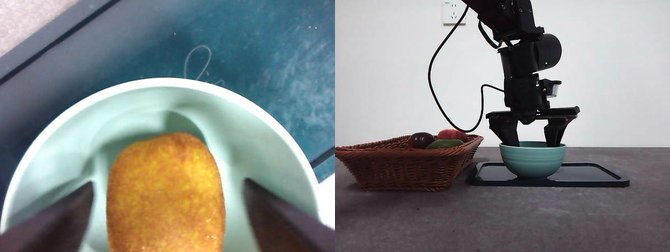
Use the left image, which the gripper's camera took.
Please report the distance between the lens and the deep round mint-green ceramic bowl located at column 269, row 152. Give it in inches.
4.3 inches.
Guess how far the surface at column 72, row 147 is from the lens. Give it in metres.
0.118 metres.
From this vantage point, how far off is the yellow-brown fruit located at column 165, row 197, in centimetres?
10.6 centimetres.
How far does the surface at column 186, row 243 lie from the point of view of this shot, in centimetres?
10.5 centimetres.
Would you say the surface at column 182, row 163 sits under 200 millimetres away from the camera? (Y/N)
Y.
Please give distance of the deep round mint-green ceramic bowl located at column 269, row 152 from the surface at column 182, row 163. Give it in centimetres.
3.7 centimetres.
